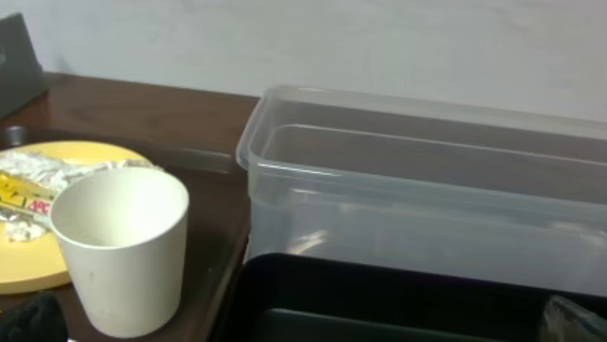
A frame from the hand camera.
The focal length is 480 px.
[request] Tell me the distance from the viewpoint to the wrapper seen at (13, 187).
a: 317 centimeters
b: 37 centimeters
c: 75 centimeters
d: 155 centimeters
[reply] b: 37 centimeters
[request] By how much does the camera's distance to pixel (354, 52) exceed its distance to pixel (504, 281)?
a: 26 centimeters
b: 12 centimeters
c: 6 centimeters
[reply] a: 26 centimeters
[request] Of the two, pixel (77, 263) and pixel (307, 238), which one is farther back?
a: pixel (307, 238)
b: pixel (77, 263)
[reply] a: pixel (307, 238)
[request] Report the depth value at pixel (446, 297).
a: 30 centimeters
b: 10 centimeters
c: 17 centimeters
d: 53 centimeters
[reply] a: 30 centimeters
